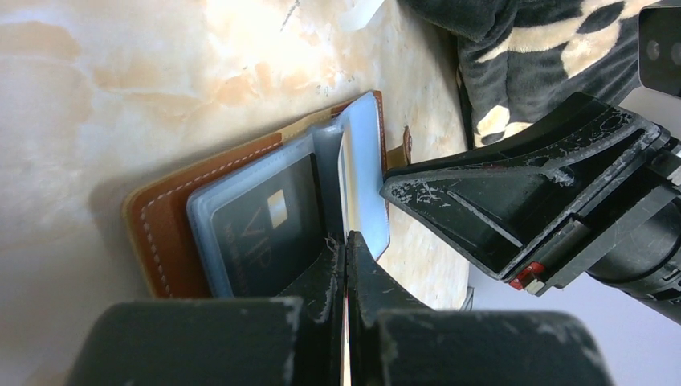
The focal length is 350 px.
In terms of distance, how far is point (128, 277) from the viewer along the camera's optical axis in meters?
0.08

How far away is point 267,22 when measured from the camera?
120mm

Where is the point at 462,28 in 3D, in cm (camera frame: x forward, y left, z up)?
(22.6, -7.7, 10.8)

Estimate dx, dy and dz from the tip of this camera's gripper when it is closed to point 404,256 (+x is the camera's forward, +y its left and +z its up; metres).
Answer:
(0.137, -0.048, -0.033)

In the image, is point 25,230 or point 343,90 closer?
point 25,230

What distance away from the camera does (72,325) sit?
2.93 inches

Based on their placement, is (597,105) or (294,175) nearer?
(294,175)

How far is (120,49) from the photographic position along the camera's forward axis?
7.8 centimetres

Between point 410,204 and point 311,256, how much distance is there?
7.6 centimetres

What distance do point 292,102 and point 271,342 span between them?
117mm

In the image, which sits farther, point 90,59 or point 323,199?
point 323,199

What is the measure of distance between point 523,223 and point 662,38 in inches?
4.31

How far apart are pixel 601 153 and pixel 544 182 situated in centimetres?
2.7

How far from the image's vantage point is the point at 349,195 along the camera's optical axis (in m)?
0.16

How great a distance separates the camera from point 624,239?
0.17 meters

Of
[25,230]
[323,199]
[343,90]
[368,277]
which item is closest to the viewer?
[25,230]

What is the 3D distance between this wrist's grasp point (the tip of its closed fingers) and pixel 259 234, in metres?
0.05

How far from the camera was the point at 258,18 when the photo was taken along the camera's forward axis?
0.12m

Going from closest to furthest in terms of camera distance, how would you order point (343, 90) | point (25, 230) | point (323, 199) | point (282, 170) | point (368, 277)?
1. point (25, 230)
2. point (368, 277)
3. point (282, 170)
4. point (323, 199)
5. point (343, 90)

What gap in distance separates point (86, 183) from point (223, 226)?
0.112 ft

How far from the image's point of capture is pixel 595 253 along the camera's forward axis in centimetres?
16.5

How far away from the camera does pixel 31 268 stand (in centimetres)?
6.7

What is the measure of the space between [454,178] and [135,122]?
14.9cm

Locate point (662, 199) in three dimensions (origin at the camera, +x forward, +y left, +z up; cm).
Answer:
(14.9, -13.8, -0.3)

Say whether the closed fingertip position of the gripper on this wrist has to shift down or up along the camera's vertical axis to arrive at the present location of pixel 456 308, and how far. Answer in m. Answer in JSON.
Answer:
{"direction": "down", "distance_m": 0.172}

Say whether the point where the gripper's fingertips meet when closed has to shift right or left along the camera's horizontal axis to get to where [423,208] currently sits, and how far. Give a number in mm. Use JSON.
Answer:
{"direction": "right", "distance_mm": 43}

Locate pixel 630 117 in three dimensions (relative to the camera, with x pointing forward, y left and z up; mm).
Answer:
(147, -122, 32)
